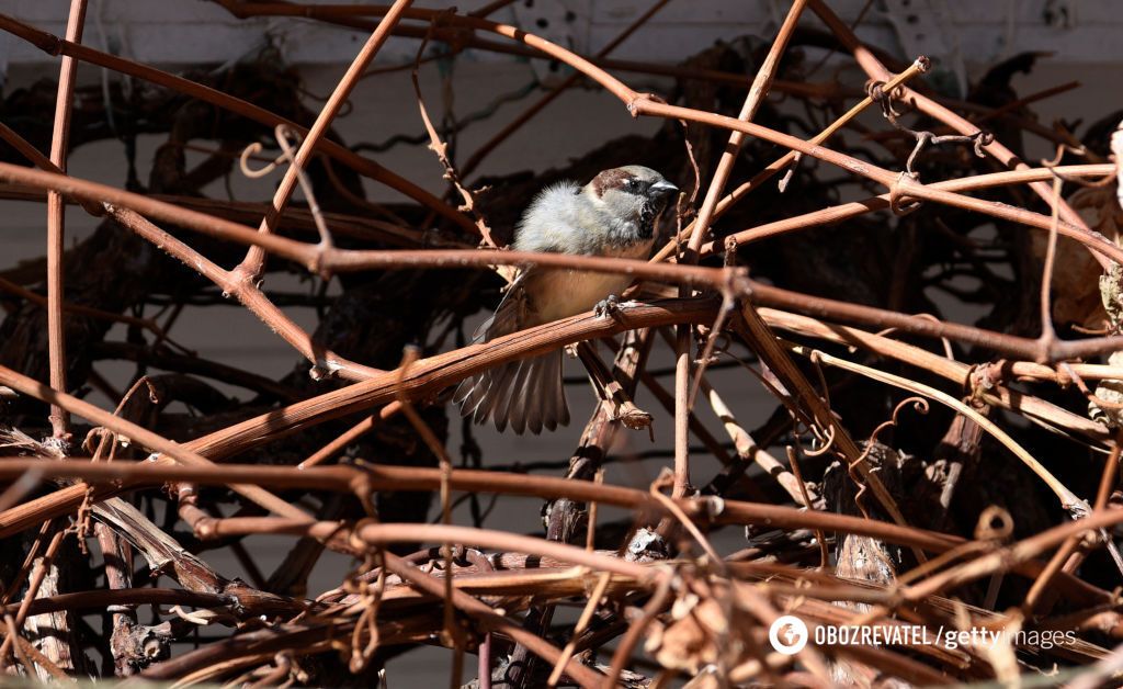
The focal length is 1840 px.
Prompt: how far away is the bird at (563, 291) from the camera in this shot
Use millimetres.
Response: roughly 854mm

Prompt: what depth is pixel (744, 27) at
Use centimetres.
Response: roughly 97.9cm

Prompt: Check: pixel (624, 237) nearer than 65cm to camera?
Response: no

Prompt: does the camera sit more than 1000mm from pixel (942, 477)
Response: no

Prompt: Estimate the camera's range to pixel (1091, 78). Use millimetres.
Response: roughly 1013mm

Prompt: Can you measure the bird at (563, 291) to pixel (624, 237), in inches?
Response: roughly 1.5in

